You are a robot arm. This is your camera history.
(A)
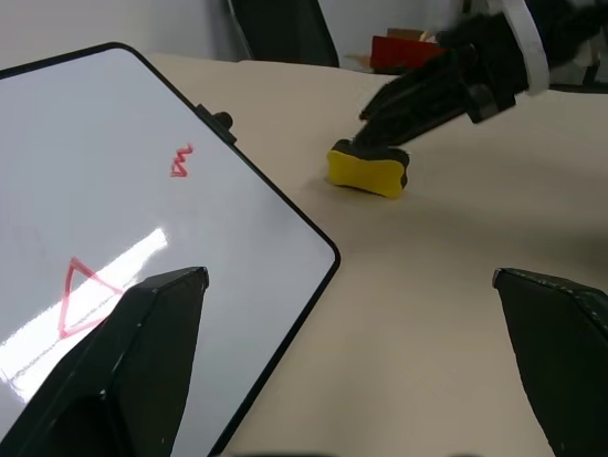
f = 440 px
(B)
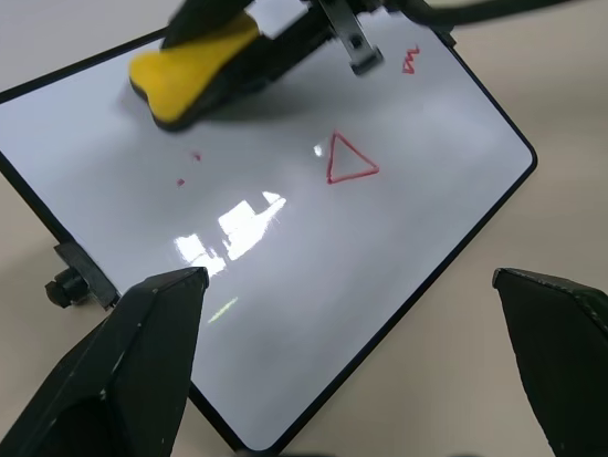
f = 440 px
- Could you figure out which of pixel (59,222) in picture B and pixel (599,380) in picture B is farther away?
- I think pixel (59,222) in picture B.
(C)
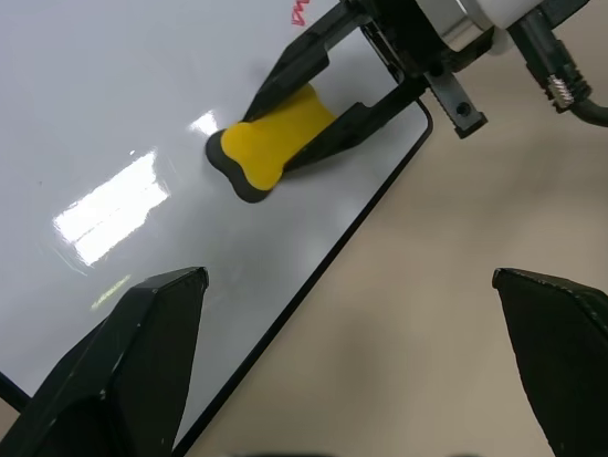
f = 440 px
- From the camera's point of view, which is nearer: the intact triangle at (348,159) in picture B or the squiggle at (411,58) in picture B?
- The intact triangle is closest.
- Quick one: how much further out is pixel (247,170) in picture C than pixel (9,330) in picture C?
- Depth difference is 0.051 meters.
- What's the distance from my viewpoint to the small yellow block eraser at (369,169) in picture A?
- About 0.360 meters from the camera.
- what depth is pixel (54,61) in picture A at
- Looks like 0.237 meters.
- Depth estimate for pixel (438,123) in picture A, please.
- That's 0.274 meters.
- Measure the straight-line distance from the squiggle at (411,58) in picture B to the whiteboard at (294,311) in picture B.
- It comes to 0.189 meters.
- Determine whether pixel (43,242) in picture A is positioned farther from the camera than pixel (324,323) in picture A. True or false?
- False
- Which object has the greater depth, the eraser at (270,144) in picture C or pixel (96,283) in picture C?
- The eraser at (270,144) in picture C lies farther out.
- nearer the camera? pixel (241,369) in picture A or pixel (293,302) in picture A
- It looks like pixel (241,369) in picture A is nearer.
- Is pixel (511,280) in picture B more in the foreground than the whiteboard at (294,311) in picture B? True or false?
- True
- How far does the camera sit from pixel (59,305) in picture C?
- Its depth is about 0.158 meters.
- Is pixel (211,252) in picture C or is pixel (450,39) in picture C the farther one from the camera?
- Pixel (211,252) in picture C is the farther one.
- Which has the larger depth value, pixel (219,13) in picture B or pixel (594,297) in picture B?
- The more distant is pixel (219,13) in picture B.
